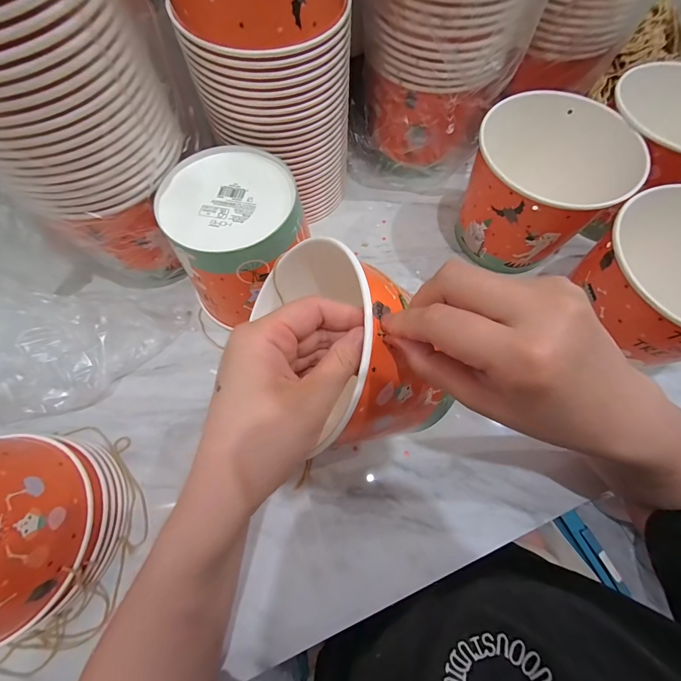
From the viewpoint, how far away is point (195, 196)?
0.312 meters

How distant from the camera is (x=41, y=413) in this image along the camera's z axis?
34.1 centimetres

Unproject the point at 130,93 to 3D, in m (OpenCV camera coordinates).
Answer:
(-0.160, -0.188, 0.247)

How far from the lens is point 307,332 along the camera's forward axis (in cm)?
18.7

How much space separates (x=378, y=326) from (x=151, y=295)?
0.338 meters

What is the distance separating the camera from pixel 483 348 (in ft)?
0.456

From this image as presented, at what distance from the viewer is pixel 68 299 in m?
0.380

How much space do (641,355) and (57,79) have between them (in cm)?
52.7

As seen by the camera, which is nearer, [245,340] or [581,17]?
[245,340]

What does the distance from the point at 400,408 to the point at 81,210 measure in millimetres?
321

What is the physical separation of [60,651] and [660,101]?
890 mm

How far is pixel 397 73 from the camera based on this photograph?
35.9 centimetres

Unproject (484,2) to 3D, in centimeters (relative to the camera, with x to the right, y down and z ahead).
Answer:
(12.4, -29.0, 27.9)

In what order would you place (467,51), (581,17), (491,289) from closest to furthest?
1. (491,289)
2. (467,51)
3. (581,17)

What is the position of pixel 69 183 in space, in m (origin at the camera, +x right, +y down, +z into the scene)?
(-0.220, -0.127, 0.264)

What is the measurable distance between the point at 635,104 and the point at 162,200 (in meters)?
0.618

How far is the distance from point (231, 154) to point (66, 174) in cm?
13.7

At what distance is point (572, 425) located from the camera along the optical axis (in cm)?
15.2

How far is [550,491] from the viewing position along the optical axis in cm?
32.8

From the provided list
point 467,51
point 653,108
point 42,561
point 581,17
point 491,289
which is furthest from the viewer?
point 653,108

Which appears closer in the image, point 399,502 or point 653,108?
point 399,502

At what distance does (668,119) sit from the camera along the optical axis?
42.0 cm

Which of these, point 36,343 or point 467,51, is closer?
point 467,51
